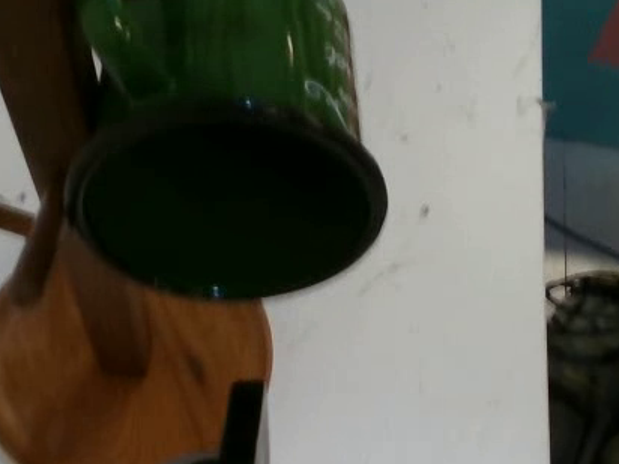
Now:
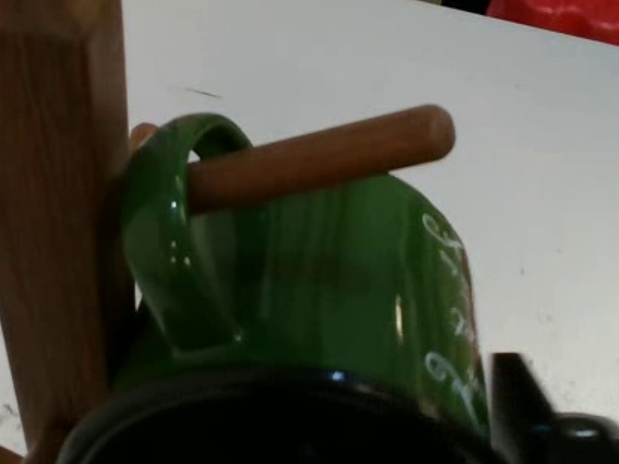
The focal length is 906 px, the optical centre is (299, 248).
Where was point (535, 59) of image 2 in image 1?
out of view
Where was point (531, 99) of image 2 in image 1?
out of view
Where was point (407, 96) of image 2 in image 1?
out of view
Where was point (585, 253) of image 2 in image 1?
out of view
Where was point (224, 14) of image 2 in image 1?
out of view
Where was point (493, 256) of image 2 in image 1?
out of view
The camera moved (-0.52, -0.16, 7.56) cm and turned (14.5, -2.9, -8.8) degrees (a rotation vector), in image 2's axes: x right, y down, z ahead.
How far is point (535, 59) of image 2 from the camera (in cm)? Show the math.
Same point in image 1: out of view, so can't triangulate
Depth ~ 66.5 cm
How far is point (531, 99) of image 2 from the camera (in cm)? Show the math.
Same point in image 1: out of view, so can't triangulate
Depth ~ 63.3 cm
